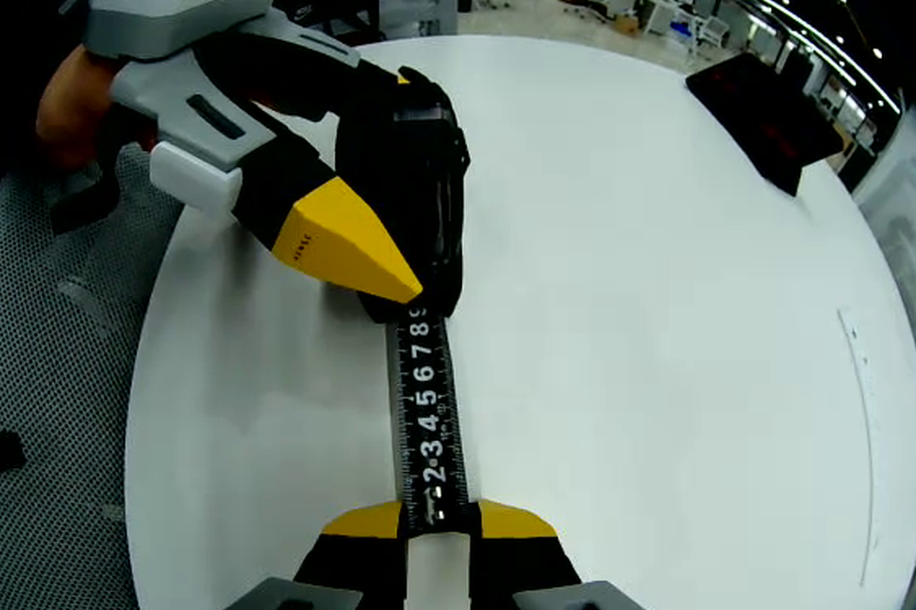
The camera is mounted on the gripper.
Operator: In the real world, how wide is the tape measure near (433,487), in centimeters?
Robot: 2.2 centimeters
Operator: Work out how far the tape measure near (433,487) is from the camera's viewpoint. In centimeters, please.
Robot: 10.9 centimeters
